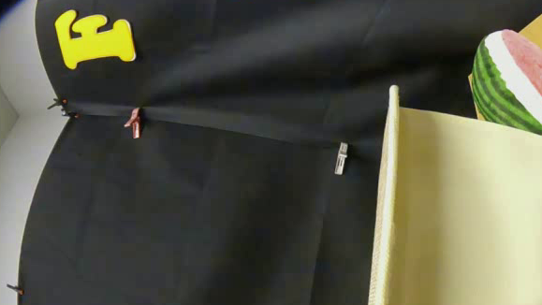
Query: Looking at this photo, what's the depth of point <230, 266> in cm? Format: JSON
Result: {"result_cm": 82.5}
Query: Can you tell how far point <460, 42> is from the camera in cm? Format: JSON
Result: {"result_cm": 59.5}
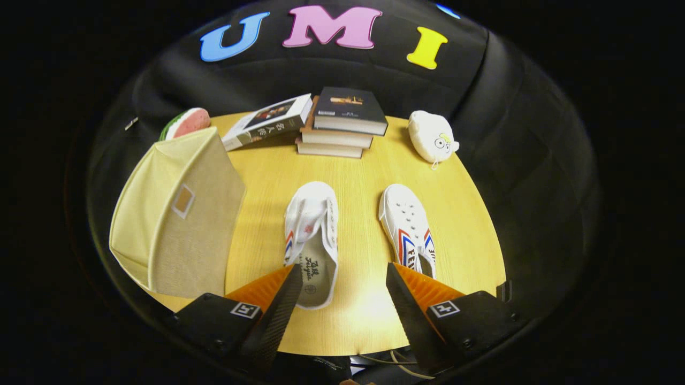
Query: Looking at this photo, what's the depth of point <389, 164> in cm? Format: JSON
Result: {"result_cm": 44.5}
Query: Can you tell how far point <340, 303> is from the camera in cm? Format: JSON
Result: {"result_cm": 23.4}
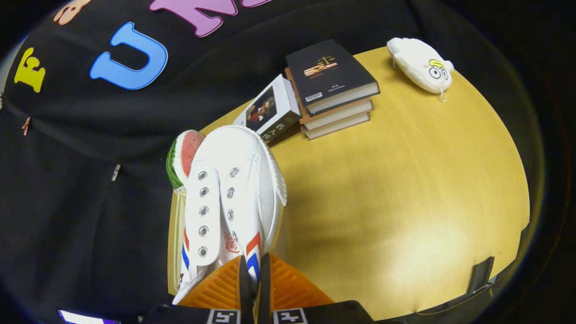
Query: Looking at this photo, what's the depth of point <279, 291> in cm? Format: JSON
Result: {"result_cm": 8.4}
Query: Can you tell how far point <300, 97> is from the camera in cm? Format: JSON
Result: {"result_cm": 41.7}
